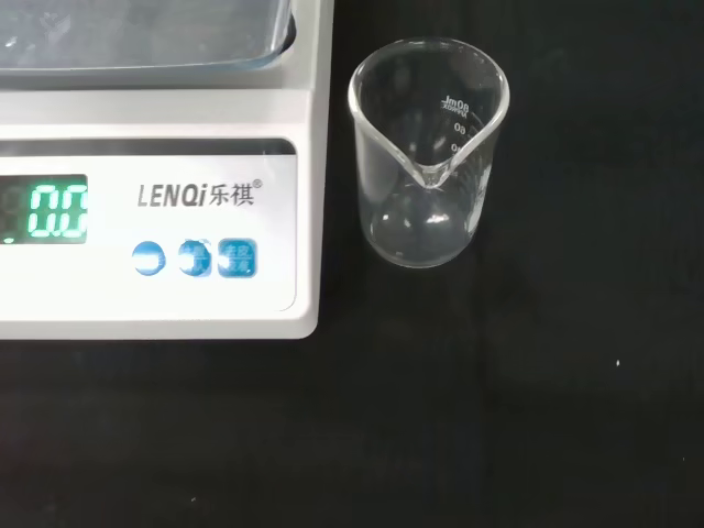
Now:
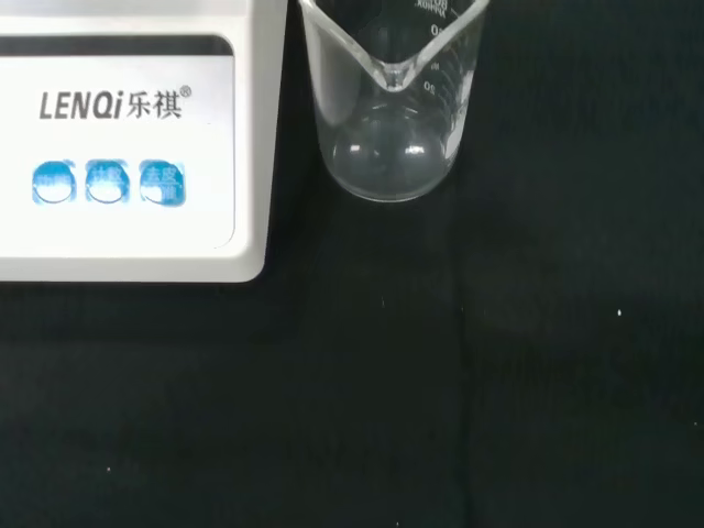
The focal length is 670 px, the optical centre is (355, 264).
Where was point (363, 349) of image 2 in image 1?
[403, 395]
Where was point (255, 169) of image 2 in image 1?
[313, 246]
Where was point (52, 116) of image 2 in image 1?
[147, 204]
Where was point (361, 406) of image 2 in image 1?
[403, 444]
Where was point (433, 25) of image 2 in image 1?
[457, 123]
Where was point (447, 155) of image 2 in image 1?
[469, 229]
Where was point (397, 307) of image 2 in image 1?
[430, 359]
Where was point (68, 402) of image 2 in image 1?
[157, 441]
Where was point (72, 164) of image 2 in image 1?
[163, 243]
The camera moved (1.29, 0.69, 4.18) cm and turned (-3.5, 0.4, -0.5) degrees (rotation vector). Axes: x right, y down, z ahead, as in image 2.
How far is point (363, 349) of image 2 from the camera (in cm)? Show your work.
In image 1: (403, 395)
Lens distortion: small
With the camera's turn undone = (403, 395) rotated by (3.5, -0.4, 0.5) degrees = (397, 353)
Shift in x = 397 - 363 = 34 px
Pixels from centre = 397 - 355 = 42 px
Depth = (focal length × move right - pixels from centre × move ahead) / shift = (670 × 1.29 - 42 × 4.18) / 34 = (864.3 - 175.56) / 34 = 688.74 / 34 = 20.3 cm
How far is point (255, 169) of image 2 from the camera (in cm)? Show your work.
In image 1: (313, 246)
Lens distortion: small
With the camera's turn undone = (313, 246) rotated by (3.5, -0.4, 0.5) degrees = (308, 205)
Shift in x = 308 - 255 = 53 px
Pixels from centre = 308 - 355 = -47 px
Depth = (focal length × move right - pixels from centre × move ahead) / shift = (670 × 1.29 - (-47) × 4.18) / 53 = (864.3 - (-196.46)) / 53 = 1060.76 / 53 = 20.0 cm
